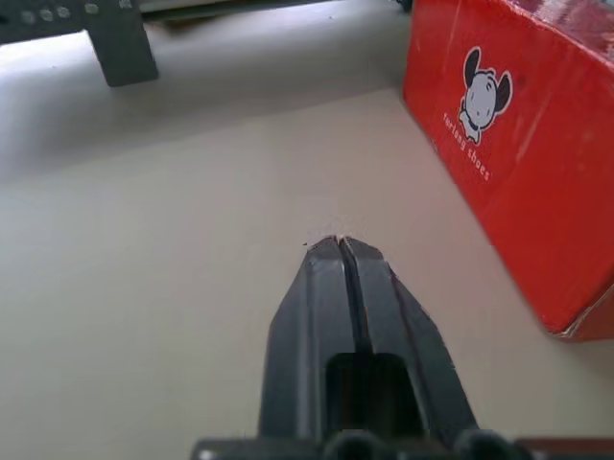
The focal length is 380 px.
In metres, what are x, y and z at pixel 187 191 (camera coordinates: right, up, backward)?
(-0.062, 0.021, -0.198)

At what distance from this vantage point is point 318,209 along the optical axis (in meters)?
0.186

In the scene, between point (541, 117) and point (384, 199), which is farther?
point (384, 199)

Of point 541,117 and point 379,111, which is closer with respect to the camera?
point 541,117

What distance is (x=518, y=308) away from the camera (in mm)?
145

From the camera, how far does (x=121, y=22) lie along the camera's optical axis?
263 millimetres

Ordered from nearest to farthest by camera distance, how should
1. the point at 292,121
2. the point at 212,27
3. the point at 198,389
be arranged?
1. the point at 198,389
2. the point at 292,121
3. the point at 212,27

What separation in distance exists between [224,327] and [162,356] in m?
0.023

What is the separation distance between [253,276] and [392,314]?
3.82 inches

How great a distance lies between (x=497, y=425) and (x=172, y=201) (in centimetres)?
16.7

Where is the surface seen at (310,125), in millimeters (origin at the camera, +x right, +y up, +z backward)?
(3, 69, -244)

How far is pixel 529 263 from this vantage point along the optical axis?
14.9 centimetres

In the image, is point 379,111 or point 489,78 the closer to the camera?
point 489,78

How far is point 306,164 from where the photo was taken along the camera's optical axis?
0.698 ft

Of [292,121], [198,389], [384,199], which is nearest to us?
[198,389]

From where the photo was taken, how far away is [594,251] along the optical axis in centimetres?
11.8

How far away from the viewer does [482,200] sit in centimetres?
18.1

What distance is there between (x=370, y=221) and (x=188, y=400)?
0.107m

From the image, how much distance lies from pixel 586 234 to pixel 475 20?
10.4 cm

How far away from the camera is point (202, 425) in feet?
0.378

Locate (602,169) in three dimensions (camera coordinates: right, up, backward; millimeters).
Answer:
(88, 19, -111)

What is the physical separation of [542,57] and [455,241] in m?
0.079

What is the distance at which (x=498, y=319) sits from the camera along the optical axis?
0.141 metres
